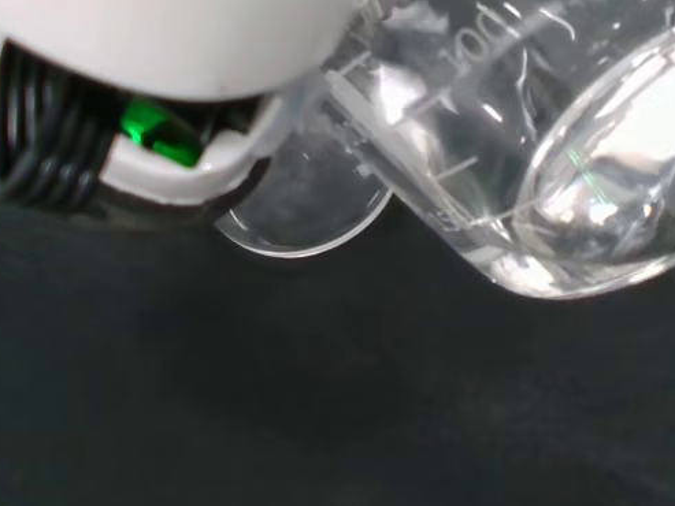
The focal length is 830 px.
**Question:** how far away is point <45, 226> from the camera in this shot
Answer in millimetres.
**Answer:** 278 mm.

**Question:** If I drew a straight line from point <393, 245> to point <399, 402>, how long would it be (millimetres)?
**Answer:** 48 mm.

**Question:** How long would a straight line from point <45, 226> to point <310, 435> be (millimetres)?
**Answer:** 119 mm.

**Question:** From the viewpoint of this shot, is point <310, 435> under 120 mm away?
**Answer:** No.

